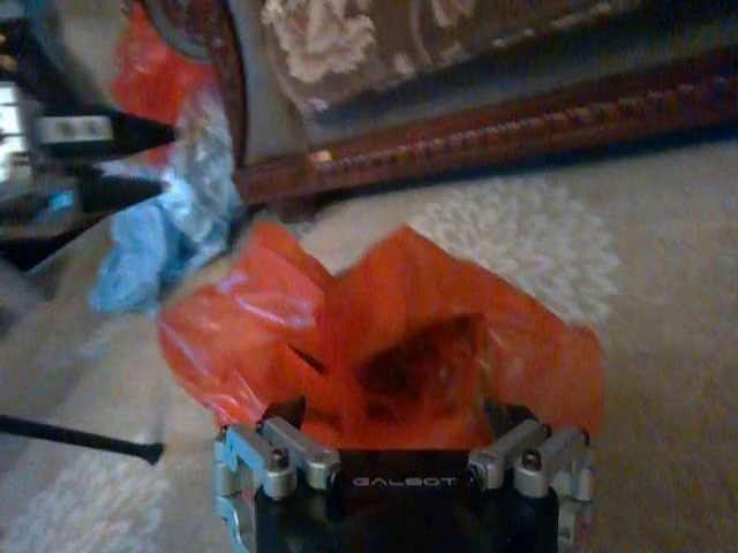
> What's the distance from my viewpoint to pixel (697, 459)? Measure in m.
Around 0.43m.
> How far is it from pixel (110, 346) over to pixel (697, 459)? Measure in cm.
Around 124cm.
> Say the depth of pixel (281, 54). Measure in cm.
Estimated at 72cm.
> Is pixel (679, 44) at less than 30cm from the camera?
No
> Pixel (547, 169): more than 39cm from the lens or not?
Yes
